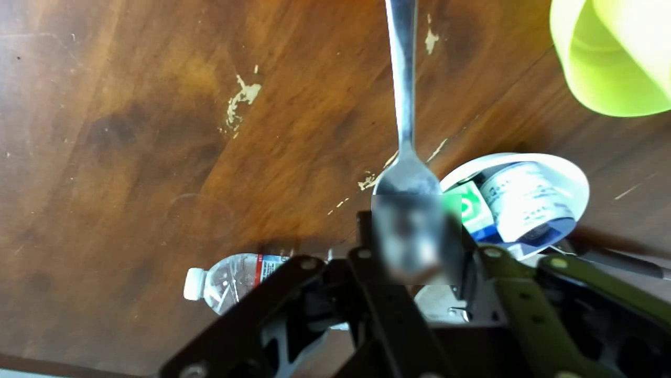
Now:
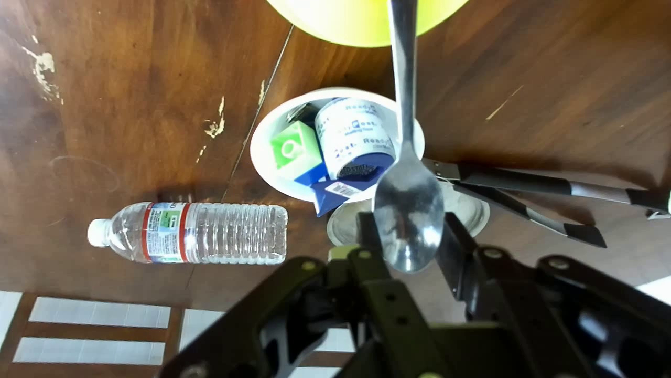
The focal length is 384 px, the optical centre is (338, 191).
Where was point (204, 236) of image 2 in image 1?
hidden
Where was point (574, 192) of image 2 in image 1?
[665, 277]
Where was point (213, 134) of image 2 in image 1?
[363, 187]
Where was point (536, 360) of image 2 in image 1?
on the gripper
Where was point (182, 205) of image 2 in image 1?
hidden
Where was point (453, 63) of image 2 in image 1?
[615, 144]
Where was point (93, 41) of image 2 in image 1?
[312, 80]
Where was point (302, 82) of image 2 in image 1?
[478, 145]
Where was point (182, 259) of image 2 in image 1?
hidden
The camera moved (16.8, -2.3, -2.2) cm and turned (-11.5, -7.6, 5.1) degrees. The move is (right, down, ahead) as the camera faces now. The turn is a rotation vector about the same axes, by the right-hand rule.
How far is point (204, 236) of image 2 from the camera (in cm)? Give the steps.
Same point in image 1: hidden, so can't triangulate
Depth by eye: about 37.7 cm
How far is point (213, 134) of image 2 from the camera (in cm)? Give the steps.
Same point in image 1: (363, 187)
Lens distortion: small
Without the rotation = (363, 187) rotated by (11.5, 7.6, -5.1) degrees = (412, 103)
Shift in x = 412 - 213 = 199 px
Pixels from centre = 412 - 338 = 74 px
Depth = (focal length * move right - pixels from centre * move ahead) / shift = (384 * 16.8 - 74 * (-2.2)) / 199 = (6451.2 - (-162.8)) / 199 = 6614 / 199 = 33.2 cm
